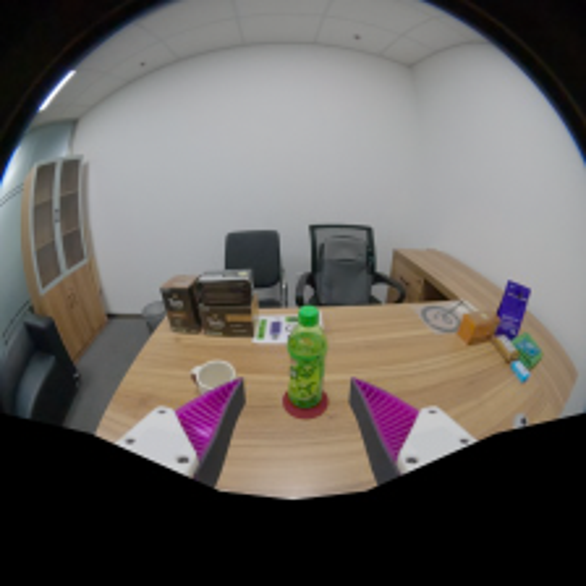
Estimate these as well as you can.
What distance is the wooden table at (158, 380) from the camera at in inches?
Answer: 17 inches
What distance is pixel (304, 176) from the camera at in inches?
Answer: 60 inches
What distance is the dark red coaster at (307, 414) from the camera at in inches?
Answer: 15 inches
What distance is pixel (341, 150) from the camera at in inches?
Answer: 57 inches
